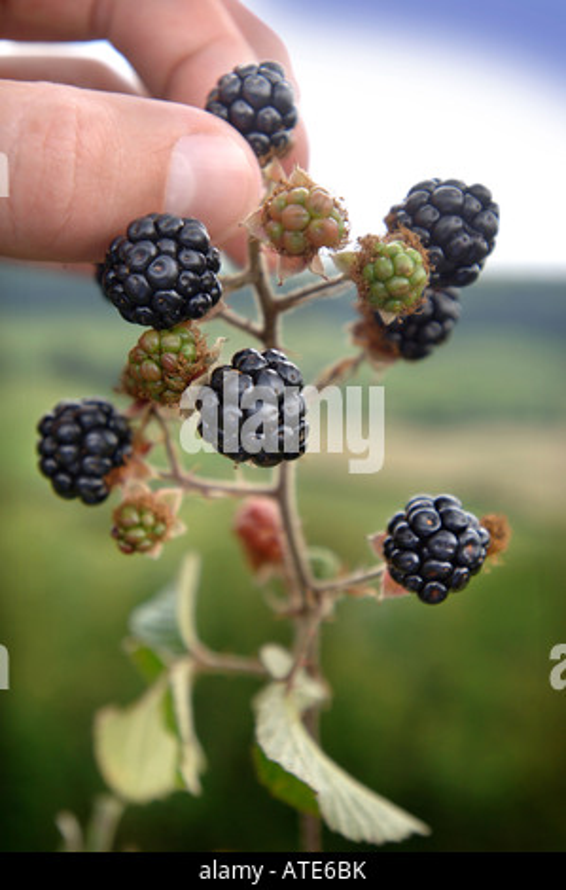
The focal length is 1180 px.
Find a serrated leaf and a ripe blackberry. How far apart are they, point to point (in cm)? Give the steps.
Serrated leaf: at (322, 771), depth ≈ 18.9 cm
Ripe blackberry: at (161, 271), depth ≈ 16.6 cm
Difference across the image ≈ 8.0 cm
Depth difference = 18.9 - 16.6 = 2.3 cm
Straight-line distance = sqrt(difference across the image^2 + depth difference^2) = sqrt(8.0^2 + 2.3^2) = 8.3 cm
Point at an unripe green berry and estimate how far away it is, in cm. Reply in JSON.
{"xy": [303, 218], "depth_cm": 17.2}
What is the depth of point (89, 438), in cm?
19.1
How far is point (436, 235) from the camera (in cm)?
18.0
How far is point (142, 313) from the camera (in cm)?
16.9
